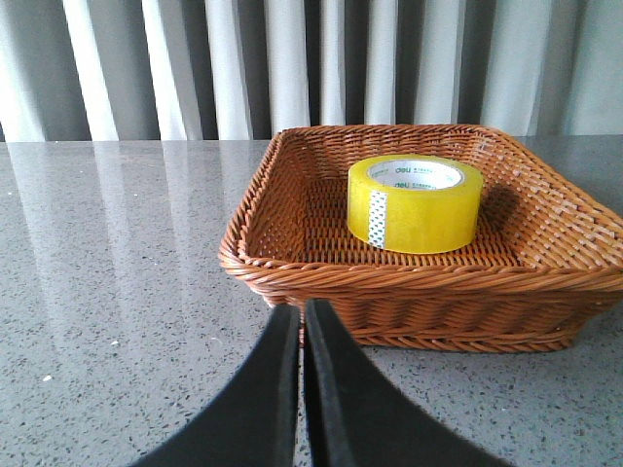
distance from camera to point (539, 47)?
27.5in
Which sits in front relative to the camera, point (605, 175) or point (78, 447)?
point (78, 447)
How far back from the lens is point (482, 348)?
11.2in
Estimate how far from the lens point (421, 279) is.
9.7in
